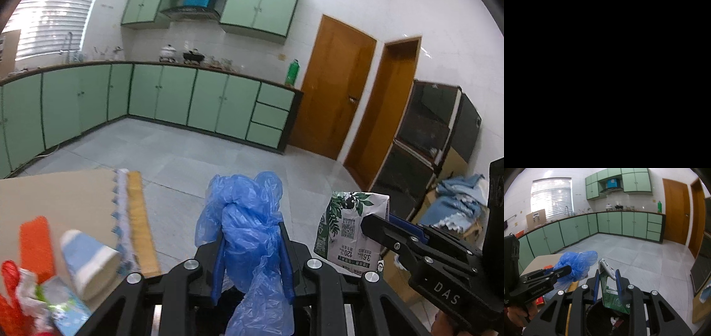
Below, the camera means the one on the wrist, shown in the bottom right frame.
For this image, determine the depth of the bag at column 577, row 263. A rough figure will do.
18 cm from the camera.
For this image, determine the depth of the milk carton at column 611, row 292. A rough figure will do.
12 cm from the camera.
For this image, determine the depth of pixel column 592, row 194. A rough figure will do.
221 cm from the camera.
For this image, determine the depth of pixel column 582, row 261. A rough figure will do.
18 cm from the camera.
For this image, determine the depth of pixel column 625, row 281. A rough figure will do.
9 cm from the camera.
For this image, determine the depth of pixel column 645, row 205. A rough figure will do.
187 cm from the camera.
